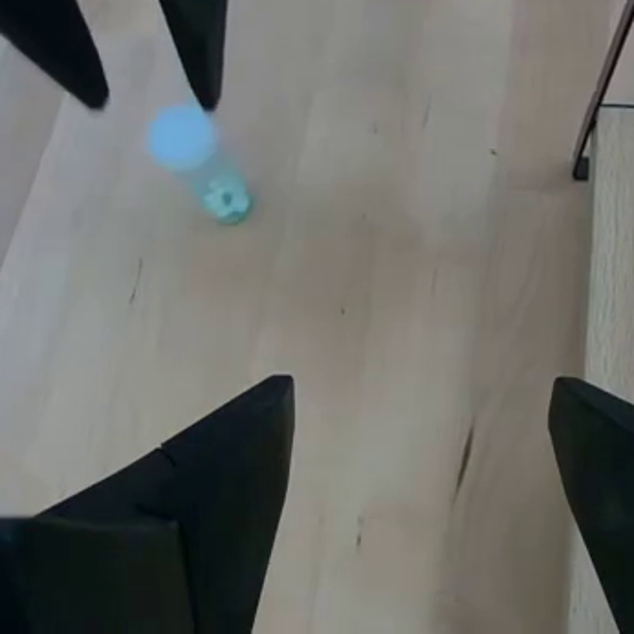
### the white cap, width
roughly 2.8 cm

